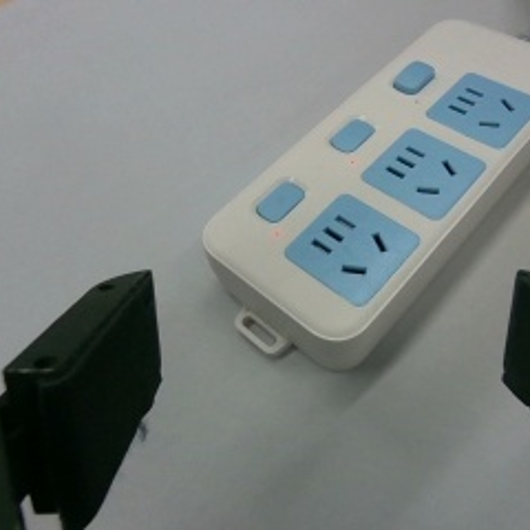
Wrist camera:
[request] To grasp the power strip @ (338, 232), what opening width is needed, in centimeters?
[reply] roughly 7.3 cm
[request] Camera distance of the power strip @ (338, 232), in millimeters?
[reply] Maybe 167 mm.
